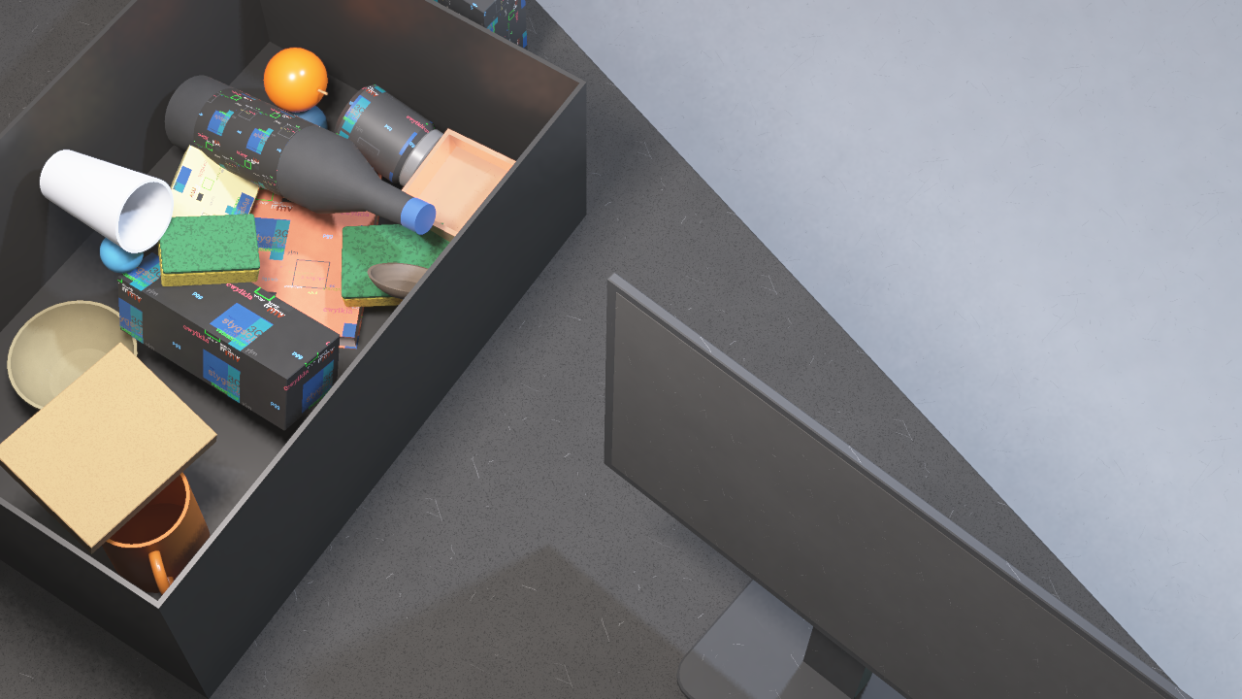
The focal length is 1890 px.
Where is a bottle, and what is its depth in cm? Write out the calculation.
Location: (285, 153)
Edges: (285, 197), (318, 125)
Span in the image = √((318 − 285)² + (197 − 125)²) = 79 px
Physical span ≈ 7.5 cm
Distance from the camera = focal length × physical span ÷ span in the image = 1890 × 7.5 ÷ 79 = 179.4 cm
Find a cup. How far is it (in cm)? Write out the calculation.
Location: (109, 198)
Edges: (40, 180), (168, 223)
Span in the image = √((168 − 40)² + (223 − 180)²) = 135 px
Physical span ≈ 11.8 cm
Distance from the camera = focal length × physical span ÷ span in the image = 1890 × 11.8 ÷ 135 = 165.2 cm
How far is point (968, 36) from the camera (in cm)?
315.3
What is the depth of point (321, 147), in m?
1.761
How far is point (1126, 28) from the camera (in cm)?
316.6
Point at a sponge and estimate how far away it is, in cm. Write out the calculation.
Location: (209, 250)
Edges: (159, 252), (257, 247)
Span in the image = √((257 − 159)² + (252 − 247)²) = 98 px
Physical span ≈ 8.8 cm
Distance from the camera = focal length × physical span ÷ span in the image = 1890 × 8.8 ÷ 98 = 169.7 cm
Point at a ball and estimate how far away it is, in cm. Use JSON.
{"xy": [118, 257], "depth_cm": 169.9}
